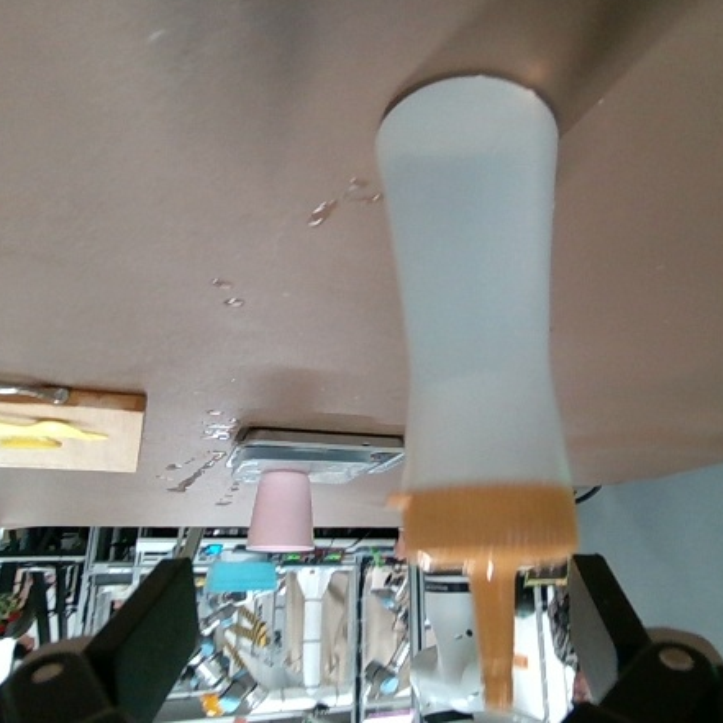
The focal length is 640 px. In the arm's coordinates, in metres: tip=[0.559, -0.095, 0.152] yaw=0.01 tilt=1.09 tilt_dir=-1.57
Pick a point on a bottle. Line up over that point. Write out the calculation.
Bottle: at (476, 363)
Spot straight below the gripper: (389, 78)
Gap right in the image ≈ 0.026 m
Gap up in the image ≈ -0.008 m
Image right, in the arm's axes = (cos(yaw), sin(yaw)) = (cos(0.01), sin(0.01)) = (1.000, 0.010)
Image up, in the arm's axes = (-sin(yaw), cos(yaw)) = (-0.010, 1.000)
Move = gap right · image right + gap up · image up = 0.026 · (1.000, 0.010) + (-0.008) · (-0.010, 1.000) = (0.026, -0.008) m
Goal = tip + move = (0.559, -0.095) + (0.026, -0.008) = (0.585, -0.103) m
Distance to move = √(0.026² + (-0.008)²) = 0.027 m
Lined up before the move (within 0.02 m)? 0.027 ≥ 0.02, so no
